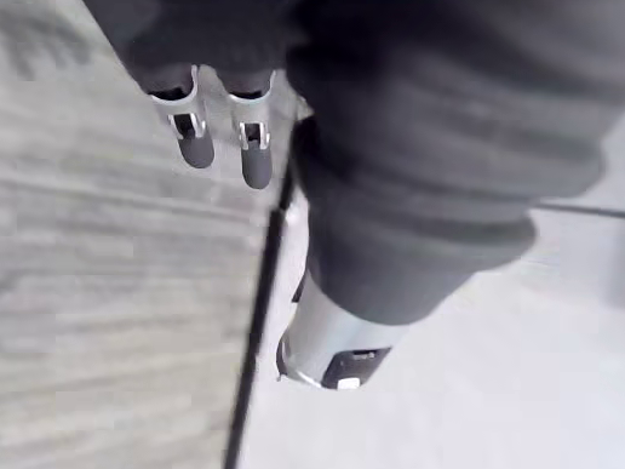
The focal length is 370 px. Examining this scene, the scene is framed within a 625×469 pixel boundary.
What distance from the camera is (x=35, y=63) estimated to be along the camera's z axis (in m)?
0.443

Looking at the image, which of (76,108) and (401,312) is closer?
(401,312)

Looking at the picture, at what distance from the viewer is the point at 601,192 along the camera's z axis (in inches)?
19.84

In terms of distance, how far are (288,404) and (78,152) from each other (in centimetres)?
59.5

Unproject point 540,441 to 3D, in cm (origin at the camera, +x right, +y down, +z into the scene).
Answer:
(30.2, 27.4, 49.4)

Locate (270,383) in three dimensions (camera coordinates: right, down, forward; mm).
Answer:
(-83, 294, 714)

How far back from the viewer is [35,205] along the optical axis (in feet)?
1.479

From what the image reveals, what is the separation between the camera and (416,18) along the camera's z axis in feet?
0.150

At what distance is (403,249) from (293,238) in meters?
0.679

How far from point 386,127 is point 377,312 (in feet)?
0.136

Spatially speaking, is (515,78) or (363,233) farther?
(363,233)

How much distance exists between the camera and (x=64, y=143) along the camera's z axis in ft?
1.538

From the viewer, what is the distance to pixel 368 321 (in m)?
0.082

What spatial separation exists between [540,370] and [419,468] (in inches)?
10.19

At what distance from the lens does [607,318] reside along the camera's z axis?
471mm

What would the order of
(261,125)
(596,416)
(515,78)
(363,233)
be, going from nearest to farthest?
(515,78) → (363,233) → (261,125) → (596,416)

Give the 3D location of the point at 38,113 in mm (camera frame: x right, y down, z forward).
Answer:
(-351, -155, 448)

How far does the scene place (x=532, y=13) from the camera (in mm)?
41

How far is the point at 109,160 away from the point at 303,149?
20.94 inches

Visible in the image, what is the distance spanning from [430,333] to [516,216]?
628mm

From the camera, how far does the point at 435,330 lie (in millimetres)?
635

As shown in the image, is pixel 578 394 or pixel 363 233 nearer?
pixel 363 233

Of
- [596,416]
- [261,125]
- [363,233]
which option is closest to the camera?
[363,233]
